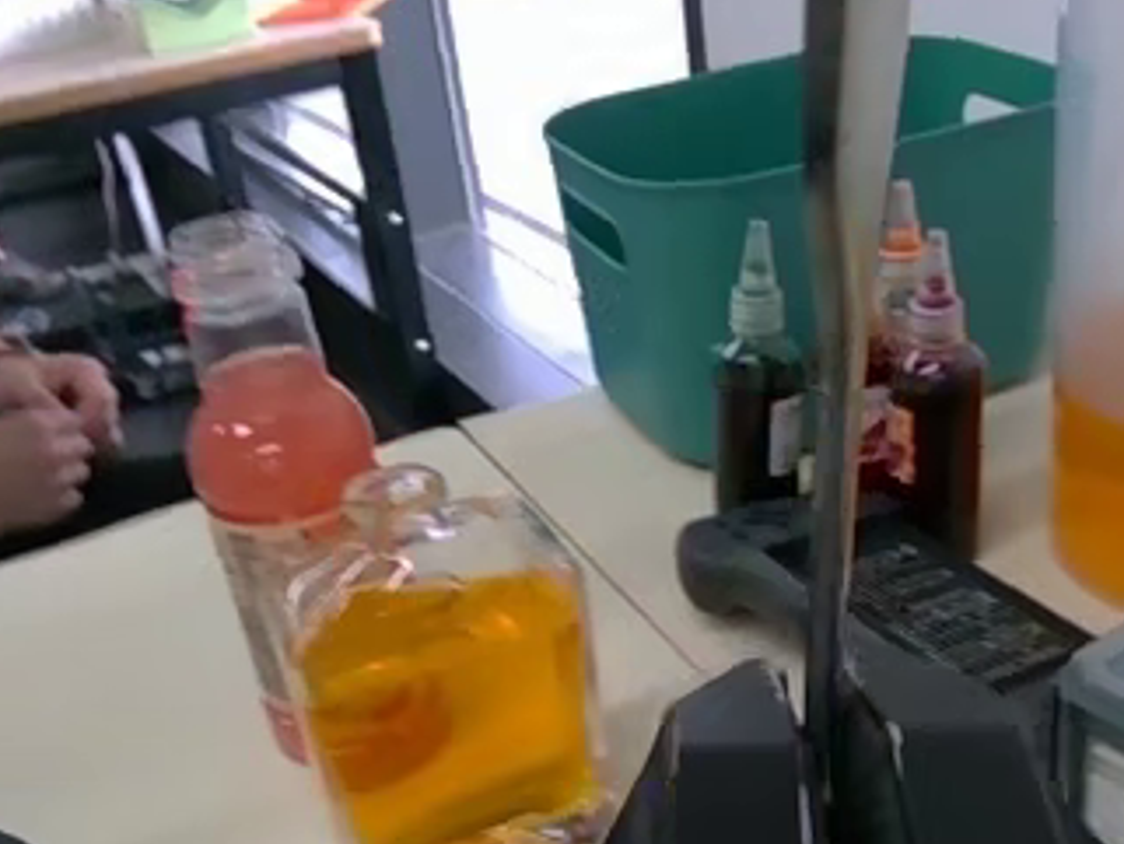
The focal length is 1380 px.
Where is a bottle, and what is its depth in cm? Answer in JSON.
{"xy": [758, 369], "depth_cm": 56.0}
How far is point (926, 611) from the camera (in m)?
0.512
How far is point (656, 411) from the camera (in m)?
0.670
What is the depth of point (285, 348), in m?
0.438
